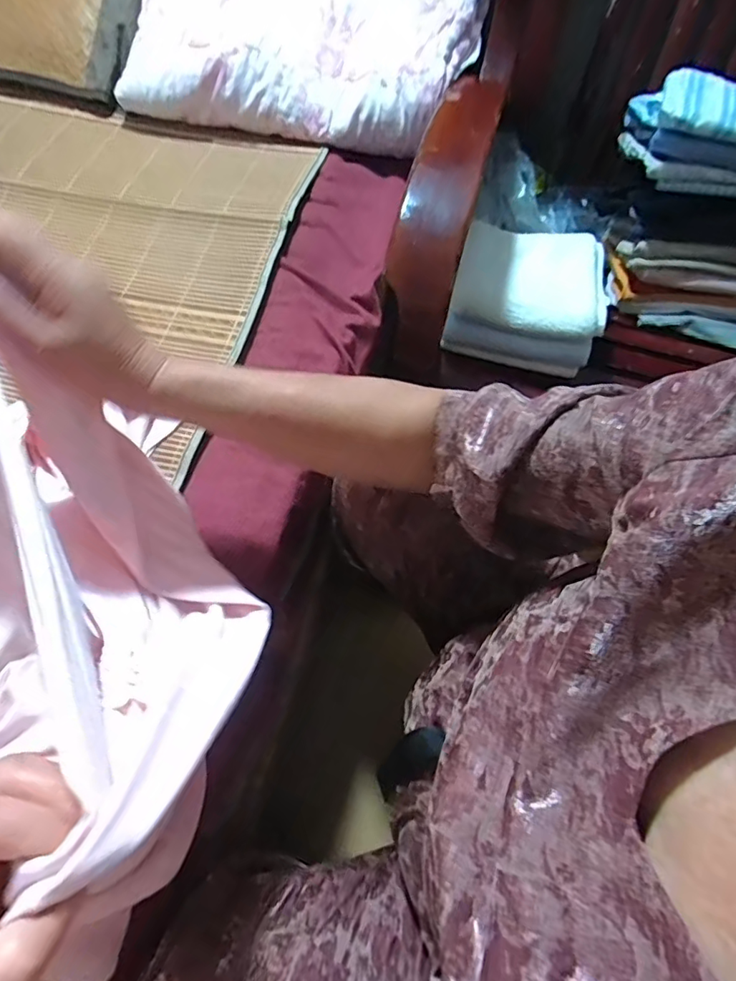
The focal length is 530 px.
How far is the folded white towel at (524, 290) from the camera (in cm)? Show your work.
Endpoints: (454, 281), (607, 315)
Actual size ≈ 20.9 cm
Size in the image = √((607 - 454)² + (315 - 281)²) = 157 px
Depth = focal length × actual size / size in the image = 530 × 20.9 / 157 = 70.6 cm
